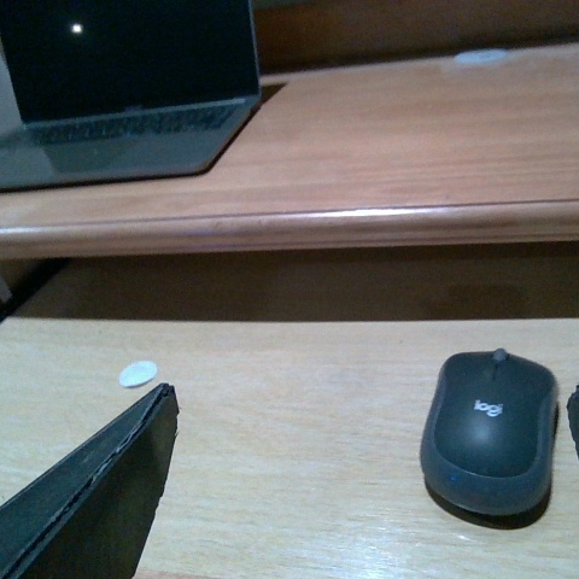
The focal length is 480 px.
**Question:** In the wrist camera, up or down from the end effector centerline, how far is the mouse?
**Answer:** The TCP, moving up or down in the tool frame to center on the mouse, needs to go 0.085 metres down.

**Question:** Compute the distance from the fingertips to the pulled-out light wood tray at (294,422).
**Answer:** From the end effector fingertips to the pulled-out light wood tray it is 0.181 metres.

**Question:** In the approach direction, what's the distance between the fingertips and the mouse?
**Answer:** Depth-wise, along the approach, the mouse lies in front of the fingers by 0.075 metres.

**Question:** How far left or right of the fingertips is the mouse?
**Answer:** The side offset from the fingertips to the mouse works out to 0.061 metres right.

